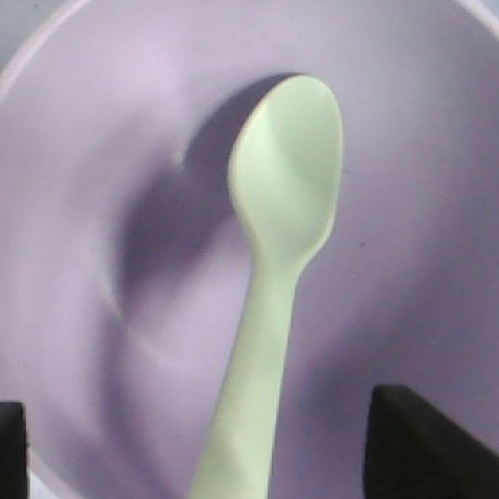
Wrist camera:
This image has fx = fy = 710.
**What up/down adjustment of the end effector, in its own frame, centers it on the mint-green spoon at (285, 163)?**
Up by 30mm.

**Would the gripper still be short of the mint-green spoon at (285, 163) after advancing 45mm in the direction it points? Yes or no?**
Yes.

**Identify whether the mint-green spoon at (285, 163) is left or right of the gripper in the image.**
Right.

